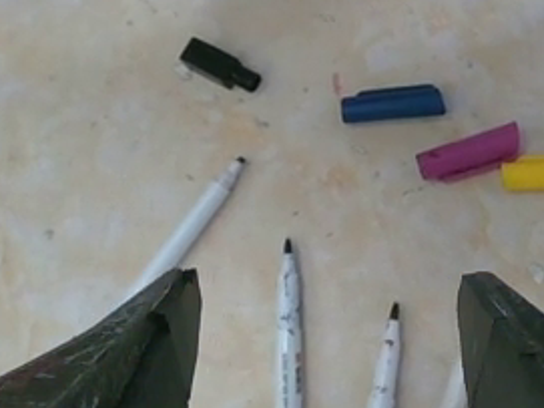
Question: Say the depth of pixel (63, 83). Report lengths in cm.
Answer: 35.8 cm

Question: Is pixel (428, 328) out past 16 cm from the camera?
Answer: yes

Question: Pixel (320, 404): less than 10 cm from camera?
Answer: no

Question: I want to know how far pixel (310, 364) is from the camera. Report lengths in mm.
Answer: 307 mm

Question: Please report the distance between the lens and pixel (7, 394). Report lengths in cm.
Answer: 9.3 cm

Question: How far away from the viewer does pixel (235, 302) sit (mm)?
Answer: 319 mm

